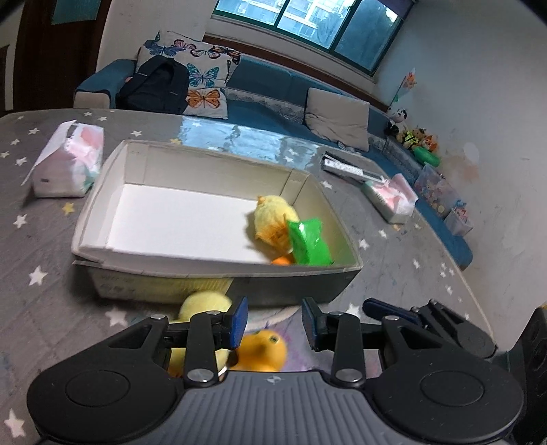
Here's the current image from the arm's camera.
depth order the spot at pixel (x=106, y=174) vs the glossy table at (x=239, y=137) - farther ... glossy table at (x=239, y=137)
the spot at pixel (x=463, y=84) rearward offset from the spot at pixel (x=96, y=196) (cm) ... 133.0
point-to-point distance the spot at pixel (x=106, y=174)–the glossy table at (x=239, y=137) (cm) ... 37.6
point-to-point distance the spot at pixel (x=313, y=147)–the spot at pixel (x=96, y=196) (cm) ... 59.2
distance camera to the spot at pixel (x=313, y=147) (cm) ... 66.8
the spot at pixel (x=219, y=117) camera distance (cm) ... 135.8
